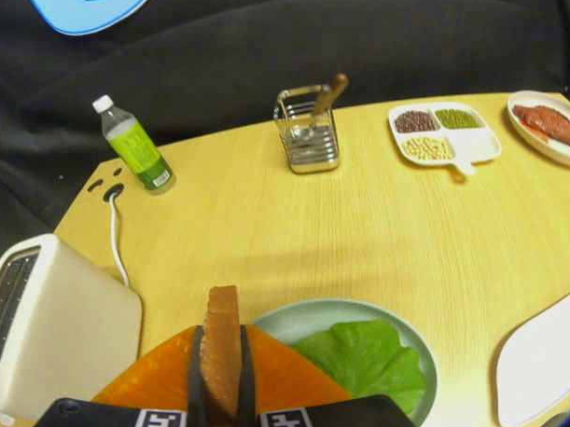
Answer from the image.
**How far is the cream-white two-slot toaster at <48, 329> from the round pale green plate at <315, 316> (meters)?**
About 0.231 m.

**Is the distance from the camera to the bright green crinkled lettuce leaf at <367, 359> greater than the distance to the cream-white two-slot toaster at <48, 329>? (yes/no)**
Yes.

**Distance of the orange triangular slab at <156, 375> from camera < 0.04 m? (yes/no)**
No.

